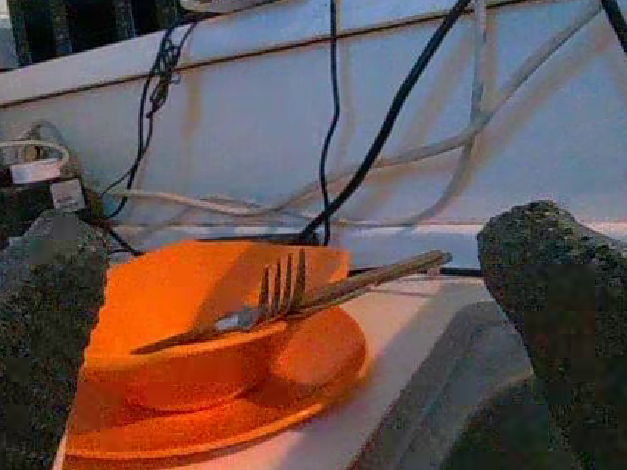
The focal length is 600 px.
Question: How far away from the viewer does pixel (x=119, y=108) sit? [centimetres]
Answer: ~59.2 cm

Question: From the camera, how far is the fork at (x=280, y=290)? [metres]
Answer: ~0.274 m

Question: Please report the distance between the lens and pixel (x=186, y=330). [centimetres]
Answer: ~39.2 cm

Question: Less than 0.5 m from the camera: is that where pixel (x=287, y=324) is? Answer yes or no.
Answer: Yes

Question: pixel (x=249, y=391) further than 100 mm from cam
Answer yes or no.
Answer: Yes

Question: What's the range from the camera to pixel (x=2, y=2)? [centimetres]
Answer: ~74.0 cm

